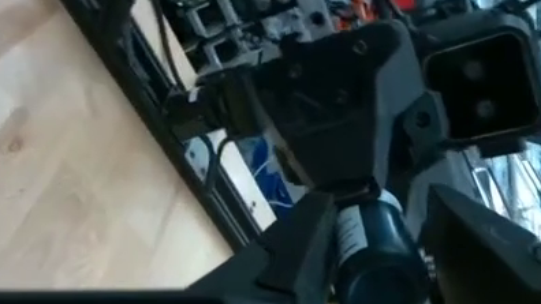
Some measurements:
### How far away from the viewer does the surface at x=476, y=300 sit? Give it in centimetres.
7.5 cm

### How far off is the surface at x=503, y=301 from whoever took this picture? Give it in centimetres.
6.5 cm

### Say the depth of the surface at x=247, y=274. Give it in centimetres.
6.5 cm

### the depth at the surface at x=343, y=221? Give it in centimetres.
10.6 cm

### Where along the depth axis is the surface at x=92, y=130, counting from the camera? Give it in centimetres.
44.8 cm

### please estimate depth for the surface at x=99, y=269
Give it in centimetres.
41.7 cm

